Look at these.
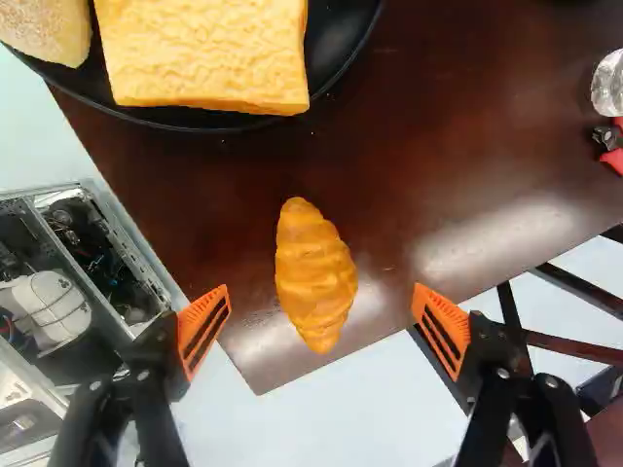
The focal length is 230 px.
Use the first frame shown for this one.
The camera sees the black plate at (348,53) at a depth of 15.2 cm.
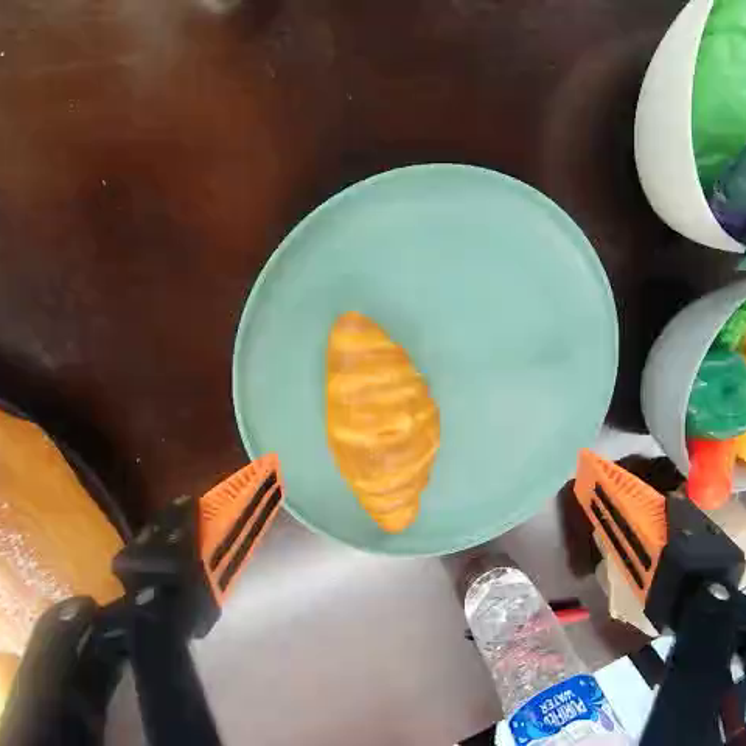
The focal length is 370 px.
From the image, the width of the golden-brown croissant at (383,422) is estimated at 6.3 cm.
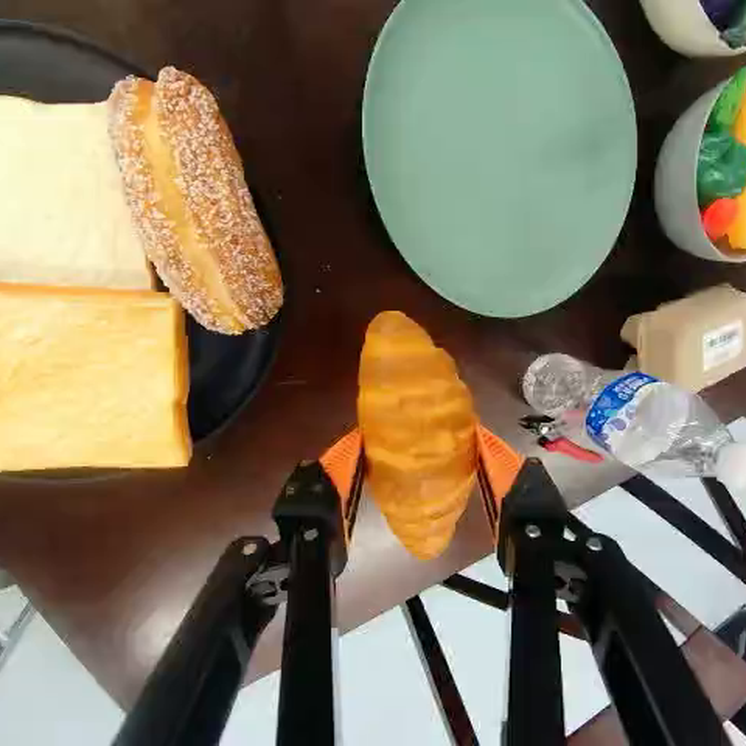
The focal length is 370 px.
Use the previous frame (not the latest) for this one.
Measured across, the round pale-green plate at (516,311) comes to 25.0 cm.
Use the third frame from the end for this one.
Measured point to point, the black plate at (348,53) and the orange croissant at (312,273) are 14.9 cm apart.
